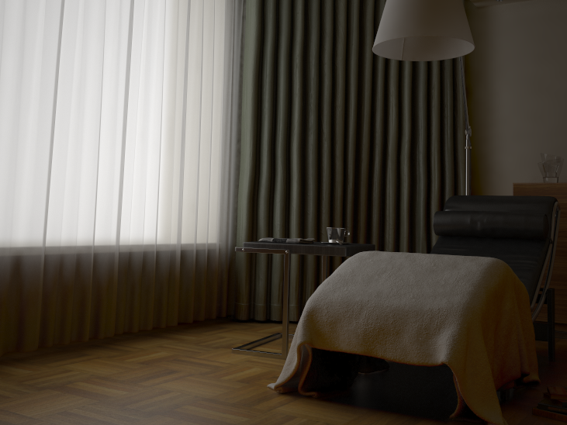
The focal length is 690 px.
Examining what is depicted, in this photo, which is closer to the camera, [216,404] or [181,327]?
[216,404]

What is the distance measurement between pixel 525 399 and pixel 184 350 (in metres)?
1.53

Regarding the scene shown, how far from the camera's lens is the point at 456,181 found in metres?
4.57

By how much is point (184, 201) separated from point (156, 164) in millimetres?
344

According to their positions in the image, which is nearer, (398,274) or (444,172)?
(398,274)

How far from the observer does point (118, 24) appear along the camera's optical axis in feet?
11.0

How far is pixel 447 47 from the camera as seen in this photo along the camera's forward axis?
3180 millimetres

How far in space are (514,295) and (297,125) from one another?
6.57 feet

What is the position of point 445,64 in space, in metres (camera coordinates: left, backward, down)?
(-1.09, -4.56, -1.00)

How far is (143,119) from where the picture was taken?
11.6 ft

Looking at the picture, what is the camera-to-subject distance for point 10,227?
2.86 metres

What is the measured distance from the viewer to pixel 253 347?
135 inches

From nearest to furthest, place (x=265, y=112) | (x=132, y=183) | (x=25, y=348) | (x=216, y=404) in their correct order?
(x=216, y=404), (x=25, y=348), (x=132, y=183), (x=265, y=112)

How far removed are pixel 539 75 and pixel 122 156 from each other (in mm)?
2828

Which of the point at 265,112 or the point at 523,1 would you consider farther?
the point at 523,1

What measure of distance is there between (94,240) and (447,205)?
1.89 m

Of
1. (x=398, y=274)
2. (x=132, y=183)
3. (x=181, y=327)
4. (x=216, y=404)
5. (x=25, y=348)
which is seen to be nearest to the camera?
(x=216, y=404)

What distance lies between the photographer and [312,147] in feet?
14.1

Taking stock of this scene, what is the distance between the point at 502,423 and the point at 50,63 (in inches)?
91.0

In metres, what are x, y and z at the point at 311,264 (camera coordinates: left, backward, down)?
(-0.17, -4.28, 0.32)

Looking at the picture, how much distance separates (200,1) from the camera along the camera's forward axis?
3.93 meters

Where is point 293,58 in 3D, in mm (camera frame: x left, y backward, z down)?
(-65, -4295, -979)

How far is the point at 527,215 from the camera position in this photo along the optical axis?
343 cm
